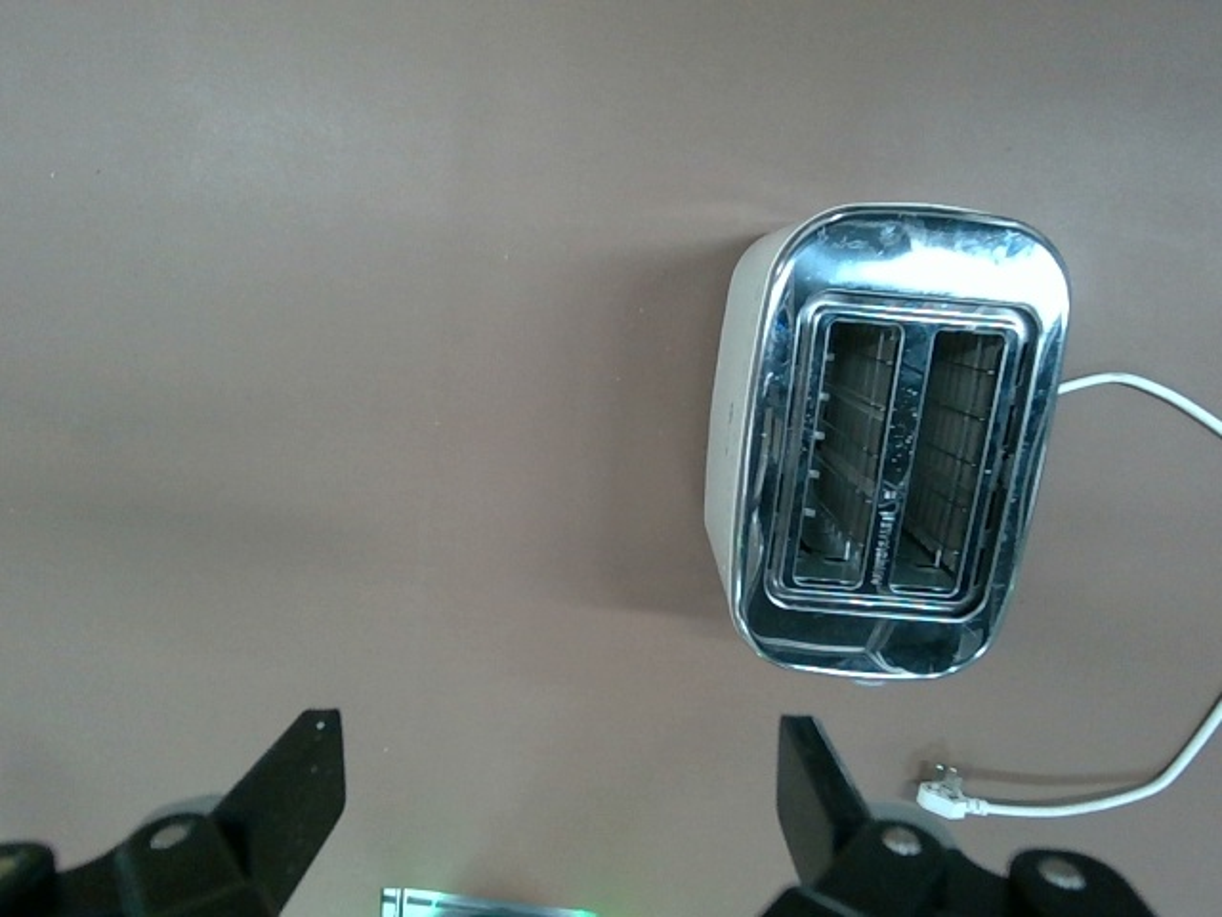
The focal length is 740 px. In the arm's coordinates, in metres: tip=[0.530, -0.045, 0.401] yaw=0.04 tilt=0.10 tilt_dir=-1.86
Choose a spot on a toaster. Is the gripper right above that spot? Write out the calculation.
Toaster: at (888, 469)
Going straight down, the gripper lands at: (612, 429)
Gap right in the image ≈ 0.144 m
Gap up in the image ≈ 0.009 m, ignoring height (the point only appears below the landing spot because of the viewpoint)
Image right, in the arm's axes = (cos(yaw), sin(yaw)) = (cos(0.04), sin(0.04)) = (0.999, 0.040)
Image up, in the arm's axes = (-sin(yaw), cos(yaw)) = (-0.040, 0.999)
Move = gap right × image right + gap up × image up = 0.144 × (0.999, 0.040) + 0.009 × (-0.040, 0.999) = (0.143, 0.015) m
New position = tip + move = (0.530, -0.045) + (0.143, 0.015) = (0.673, -0.030) m
Distance to move = √(0.143² + 0.015²) = 0.144 m
Lined up (within 0.02 m)? 0.144 ≥ 0.02, so no
